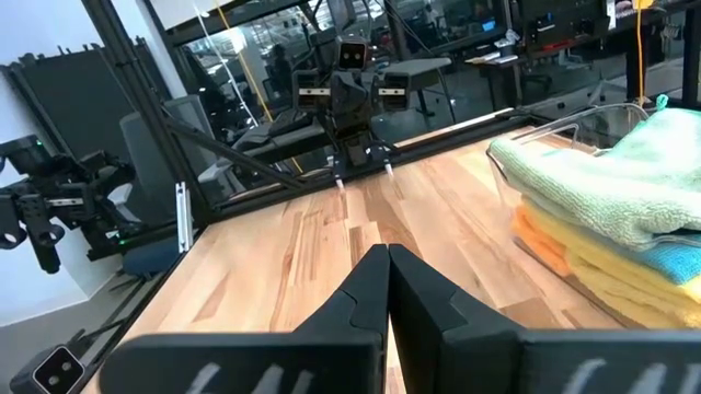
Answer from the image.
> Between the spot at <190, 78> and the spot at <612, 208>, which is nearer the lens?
spot at <612, 208>
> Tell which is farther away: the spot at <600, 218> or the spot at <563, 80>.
spot at <563, 80>
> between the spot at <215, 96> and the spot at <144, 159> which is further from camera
spot at <215, 96>
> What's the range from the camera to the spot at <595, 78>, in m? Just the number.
3.56
